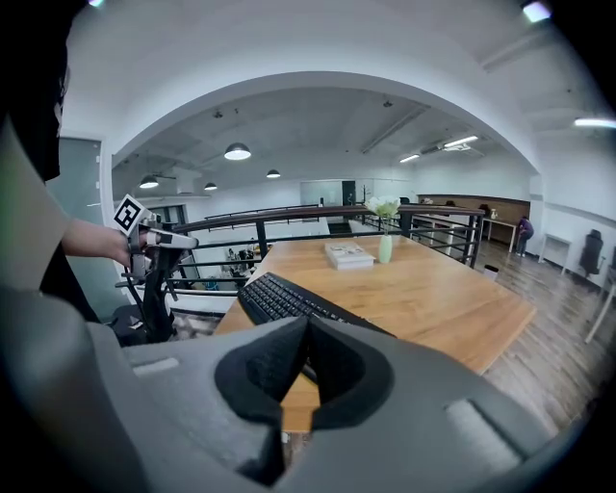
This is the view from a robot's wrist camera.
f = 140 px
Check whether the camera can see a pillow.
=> no
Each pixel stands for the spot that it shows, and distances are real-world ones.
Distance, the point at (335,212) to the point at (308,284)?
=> approx. 0.77 metres
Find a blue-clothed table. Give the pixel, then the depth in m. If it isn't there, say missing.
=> missing
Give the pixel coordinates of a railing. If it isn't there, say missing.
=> (290,215)
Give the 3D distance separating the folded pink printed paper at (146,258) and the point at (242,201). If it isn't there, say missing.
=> missing
